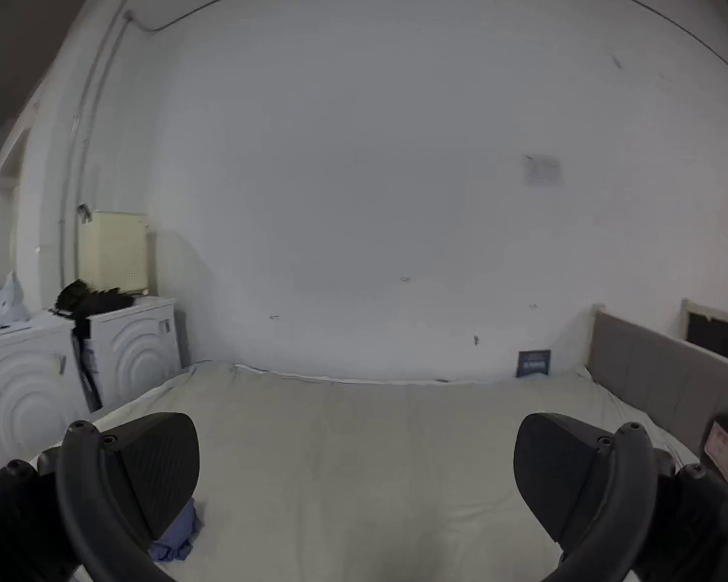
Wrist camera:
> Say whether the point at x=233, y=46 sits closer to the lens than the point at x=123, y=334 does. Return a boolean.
False
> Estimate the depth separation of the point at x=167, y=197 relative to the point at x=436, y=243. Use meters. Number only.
0.2
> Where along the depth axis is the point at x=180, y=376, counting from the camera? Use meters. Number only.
1.1
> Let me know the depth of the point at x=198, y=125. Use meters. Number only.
1.3
